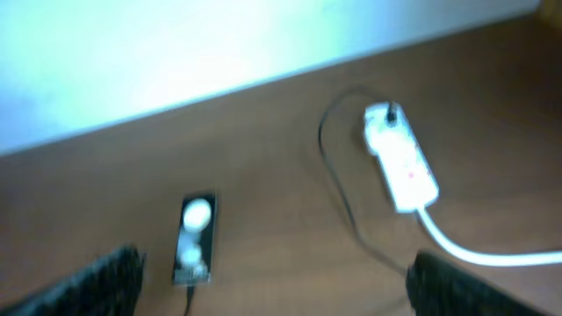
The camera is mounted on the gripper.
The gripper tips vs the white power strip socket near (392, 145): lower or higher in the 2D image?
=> lower
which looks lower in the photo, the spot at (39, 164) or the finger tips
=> the finger tips
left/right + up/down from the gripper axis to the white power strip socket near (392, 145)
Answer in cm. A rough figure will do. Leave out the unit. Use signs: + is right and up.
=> (+19, -11)
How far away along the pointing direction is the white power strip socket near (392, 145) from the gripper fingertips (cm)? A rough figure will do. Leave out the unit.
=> 37
